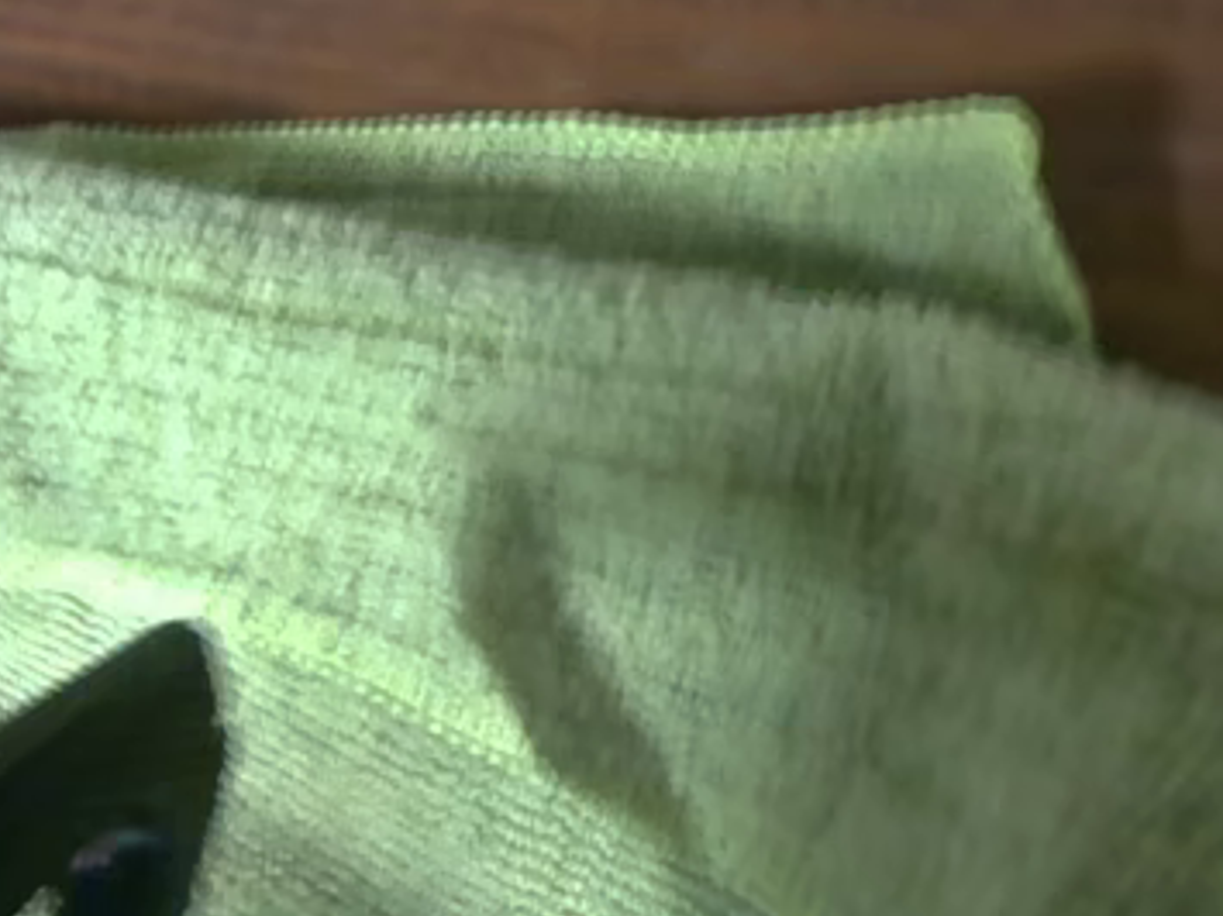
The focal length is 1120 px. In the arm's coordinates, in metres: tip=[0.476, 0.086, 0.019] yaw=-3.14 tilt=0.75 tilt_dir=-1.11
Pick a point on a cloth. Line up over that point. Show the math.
Cloth: at (756, 597)
Spot straight below the gripper: (685, 696)
Error right in the image ≈ 0.007 m
Error up in the image ≈ 0.009 m
Image right, in the arm's axes = (cos(yaw), sin(yaw)) = (cos(-3.14), sin(-3.14)) = (-1.000, -0.002)
Image up, in the arm's axes = (-sin(yaw), cos(yaw)) = (0.002, -1.000)
Move = error right × image right + error up × image up = 0.007 × (-1.000, -0.002) + 0.009 × (0.002, -1.000) = (-0.007, -0.009) m
Goal = tip + move = (0.476, 0.086) + (-0.007, -0.009) = (0.469, 0.077) m
Distance to move = √((-0.007)² + (-0.009)²) = 0.011 m
Lined up to begin with (within 0.02 m)? 0.011 < 0.02, so yes
